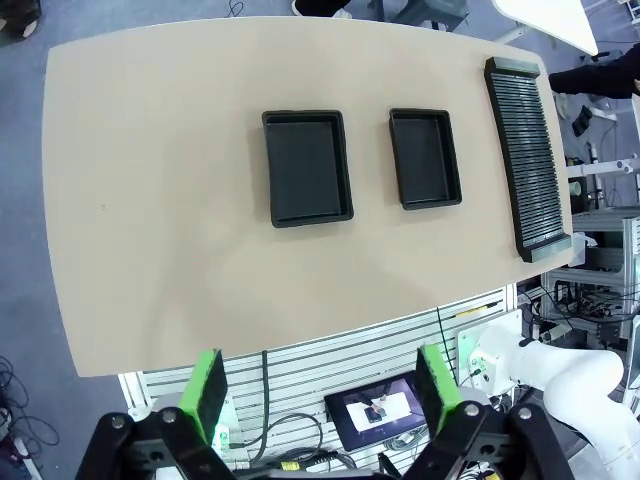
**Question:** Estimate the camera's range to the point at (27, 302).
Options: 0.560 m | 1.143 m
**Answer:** 1.143 m

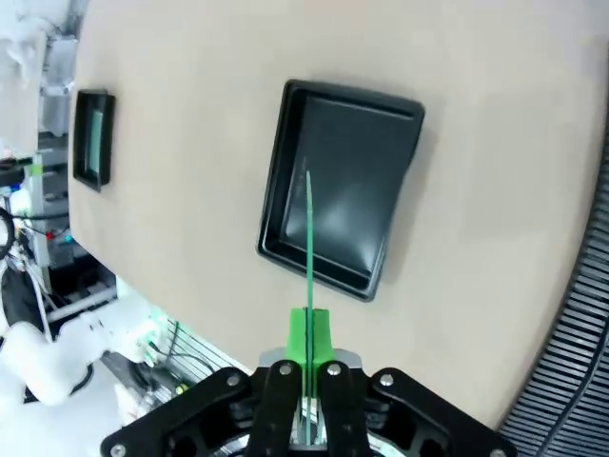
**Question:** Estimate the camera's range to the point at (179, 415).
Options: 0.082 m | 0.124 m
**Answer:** 0.082 m

